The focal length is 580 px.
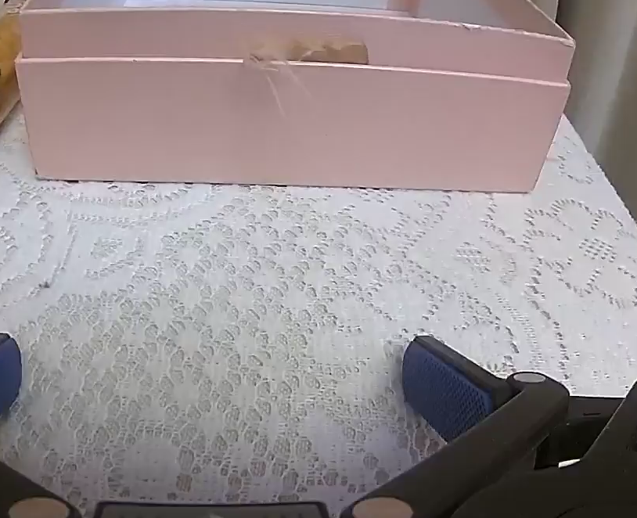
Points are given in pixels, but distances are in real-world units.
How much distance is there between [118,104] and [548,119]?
0.507ft

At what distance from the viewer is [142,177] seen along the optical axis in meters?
0.204

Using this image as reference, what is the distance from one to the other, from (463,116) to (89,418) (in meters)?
0.153

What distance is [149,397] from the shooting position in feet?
0.461

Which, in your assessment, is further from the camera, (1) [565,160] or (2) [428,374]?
(1) [565,160]

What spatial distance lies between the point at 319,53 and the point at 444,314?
0.088m

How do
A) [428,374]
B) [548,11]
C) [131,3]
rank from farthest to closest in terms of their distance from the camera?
[548,11] → [131,3] → [428,374]

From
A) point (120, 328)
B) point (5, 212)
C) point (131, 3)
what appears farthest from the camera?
point (131, 3)

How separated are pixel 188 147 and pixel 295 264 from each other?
0.187 feet

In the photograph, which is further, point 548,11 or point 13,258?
point 548,11

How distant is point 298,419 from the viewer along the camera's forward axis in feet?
0.464

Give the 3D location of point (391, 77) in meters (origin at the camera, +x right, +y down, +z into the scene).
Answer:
(0.025, -0.058, 0.185)

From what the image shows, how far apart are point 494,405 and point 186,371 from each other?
83 millimetres

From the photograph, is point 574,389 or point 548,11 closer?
point 574,389

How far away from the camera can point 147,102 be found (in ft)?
0.604

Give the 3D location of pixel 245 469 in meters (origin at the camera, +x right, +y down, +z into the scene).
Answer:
(-0.015, 0.049, 0.129)

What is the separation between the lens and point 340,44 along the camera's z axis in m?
0.176

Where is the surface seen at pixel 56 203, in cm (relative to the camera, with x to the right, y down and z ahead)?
(-9.1, -1.9, 19.0)

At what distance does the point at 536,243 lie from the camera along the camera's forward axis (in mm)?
202

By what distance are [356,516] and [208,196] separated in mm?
157

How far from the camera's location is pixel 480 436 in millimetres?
76

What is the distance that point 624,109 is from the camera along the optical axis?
0.463 metres

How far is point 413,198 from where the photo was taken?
0.215 metres
